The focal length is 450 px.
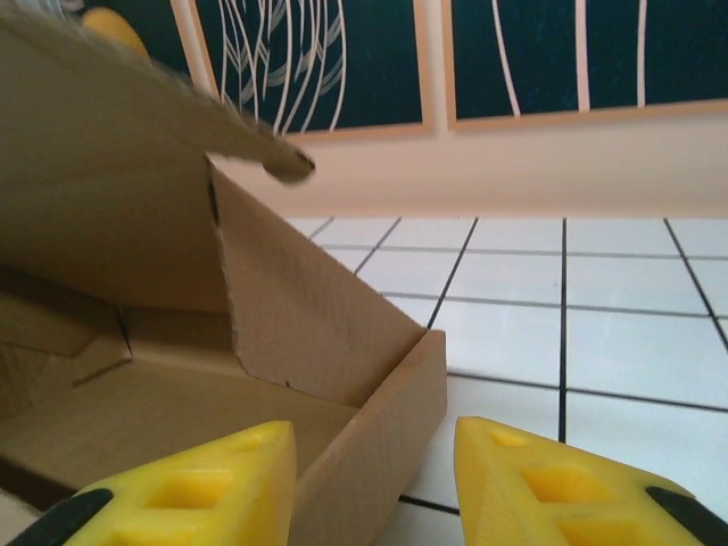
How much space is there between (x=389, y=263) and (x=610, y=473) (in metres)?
0.412

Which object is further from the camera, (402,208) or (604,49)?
(402,208)

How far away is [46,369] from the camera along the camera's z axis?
1.031 feet

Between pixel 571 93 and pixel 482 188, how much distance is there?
14.4 cm

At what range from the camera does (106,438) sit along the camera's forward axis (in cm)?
27.2

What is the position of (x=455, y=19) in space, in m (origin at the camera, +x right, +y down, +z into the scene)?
(0.104, -0.293, 0.506)

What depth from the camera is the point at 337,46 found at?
0.568m

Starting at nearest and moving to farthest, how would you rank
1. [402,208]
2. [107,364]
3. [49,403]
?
[49,403], [107,364], [402,208]

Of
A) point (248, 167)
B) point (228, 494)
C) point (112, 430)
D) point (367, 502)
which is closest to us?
point (228, 494)

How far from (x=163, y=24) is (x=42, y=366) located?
21.54 inches

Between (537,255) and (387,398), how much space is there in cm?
32.0

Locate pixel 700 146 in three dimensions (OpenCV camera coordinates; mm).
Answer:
(359, -140, 474)

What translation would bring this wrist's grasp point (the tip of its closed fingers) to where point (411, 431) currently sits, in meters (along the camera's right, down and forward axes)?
(0.020, 0.036, 0.112)

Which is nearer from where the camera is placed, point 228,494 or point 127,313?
point 228,494

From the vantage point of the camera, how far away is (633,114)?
484mm

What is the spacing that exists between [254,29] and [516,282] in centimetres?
48.3

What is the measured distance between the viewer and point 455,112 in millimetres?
551

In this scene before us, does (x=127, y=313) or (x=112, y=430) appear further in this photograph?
(x=127, y=313)

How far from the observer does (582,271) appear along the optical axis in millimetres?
405

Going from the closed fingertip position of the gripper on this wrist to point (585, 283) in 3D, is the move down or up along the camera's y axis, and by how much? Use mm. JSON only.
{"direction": "up", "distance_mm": 29}

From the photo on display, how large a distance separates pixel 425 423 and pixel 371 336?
6.3cm

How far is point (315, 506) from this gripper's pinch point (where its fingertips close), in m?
0.063

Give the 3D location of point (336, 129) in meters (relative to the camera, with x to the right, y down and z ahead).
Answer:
(-0.038, -0.205, 0.618)

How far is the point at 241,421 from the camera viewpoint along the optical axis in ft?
0.901

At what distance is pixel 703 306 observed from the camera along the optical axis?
13.14 inches

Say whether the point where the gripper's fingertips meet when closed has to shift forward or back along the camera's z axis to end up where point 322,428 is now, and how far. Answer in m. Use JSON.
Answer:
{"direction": "forward", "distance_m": 0.169}

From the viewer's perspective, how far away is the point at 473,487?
0.078m
